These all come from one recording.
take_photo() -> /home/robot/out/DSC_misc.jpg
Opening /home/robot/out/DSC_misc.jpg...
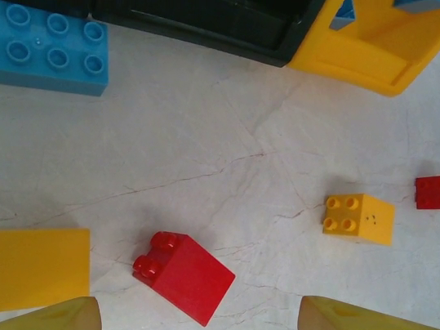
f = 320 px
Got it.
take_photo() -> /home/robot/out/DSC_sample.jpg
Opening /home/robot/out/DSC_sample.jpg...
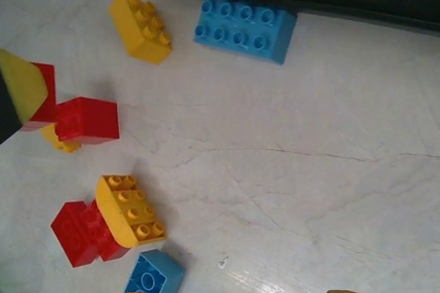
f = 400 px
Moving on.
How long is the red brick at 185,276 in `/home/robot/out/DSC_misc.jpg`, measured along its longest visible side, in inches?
About 1.9 in.
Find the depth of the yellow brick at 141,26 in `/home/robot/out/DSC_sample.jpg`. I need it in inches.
That's 11.5 in.
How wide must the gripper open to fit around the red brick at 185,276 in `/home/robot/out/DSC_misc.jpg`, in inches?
Looks like 1.2 in.
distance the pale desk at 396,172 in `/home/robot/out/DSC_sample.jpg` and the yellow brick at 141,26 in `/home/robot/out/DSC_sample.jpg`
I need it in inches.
About 8.0 in apart.
